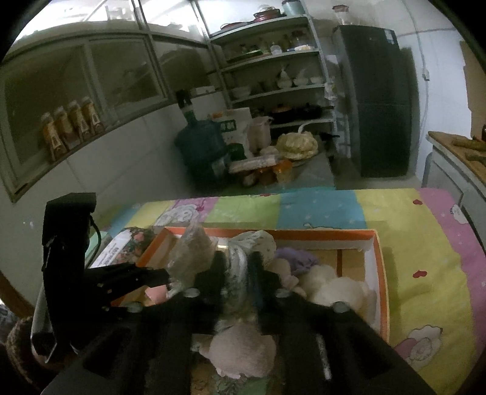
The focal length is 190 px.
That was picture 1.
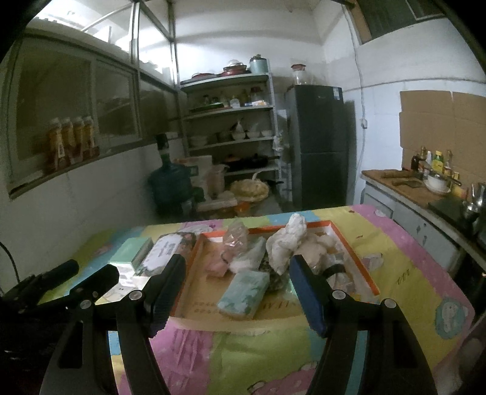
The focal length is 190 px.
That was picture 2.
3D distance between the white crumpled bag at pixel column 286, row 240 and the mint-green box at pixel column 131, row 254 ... 0.279 m.
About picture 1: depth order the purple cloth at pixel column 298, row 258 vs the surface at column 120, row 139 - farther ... The surface at column 120, row 139.
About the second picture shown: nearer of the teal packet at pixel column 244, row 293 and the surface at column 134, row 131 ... The teal packet at pixel column 244, row 293.
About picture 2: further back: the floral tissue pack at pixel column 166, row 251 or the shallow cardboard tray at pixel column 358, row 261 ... The floral tissue pack.
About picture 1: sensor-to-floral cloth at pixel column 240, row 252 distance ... 0.115 m.
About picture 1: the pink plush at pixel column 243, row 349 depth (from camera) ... 0.090 m.
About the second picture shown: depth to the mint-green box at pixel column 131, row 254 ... 0.304 m.
